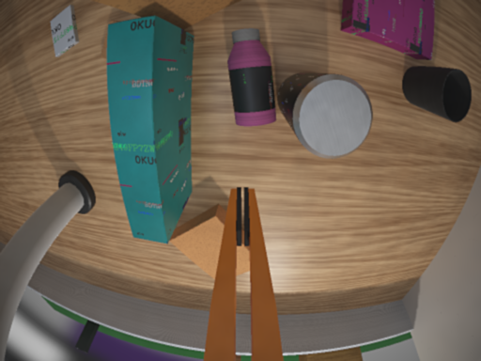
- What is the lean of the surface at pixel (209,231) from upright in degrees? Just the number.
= 90
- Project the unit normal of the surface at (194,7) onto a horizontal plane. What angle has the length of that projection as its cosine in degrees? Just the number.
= 0
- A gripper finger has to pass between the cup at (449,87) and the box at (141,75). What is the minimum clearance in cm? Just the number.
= 28.1
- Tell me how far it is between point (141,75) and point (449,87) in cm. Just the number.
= 36.1
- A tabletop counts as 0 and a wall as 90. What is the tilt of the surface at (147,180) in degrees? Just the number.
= 0
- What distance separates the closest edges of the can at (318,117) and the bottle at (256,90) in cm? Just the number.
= 0.4
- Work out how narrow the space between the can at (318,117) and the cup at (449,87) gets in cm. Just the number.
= 11.8
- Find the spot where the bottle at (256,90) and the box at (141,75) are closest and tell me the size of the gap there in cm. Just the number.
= 4.6
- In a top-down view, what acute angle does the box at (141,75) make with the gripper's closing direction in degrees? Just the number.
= 85
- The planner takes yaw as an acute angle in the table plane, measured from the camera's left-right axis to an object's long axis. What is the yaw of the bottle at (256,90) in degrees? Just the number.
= 83
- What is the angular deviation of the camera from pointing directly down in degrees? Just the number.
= 28
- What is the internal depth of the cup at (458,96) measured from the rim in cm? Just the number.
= 8.2
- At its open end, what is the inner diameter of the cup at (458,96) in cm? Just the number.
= 6.2
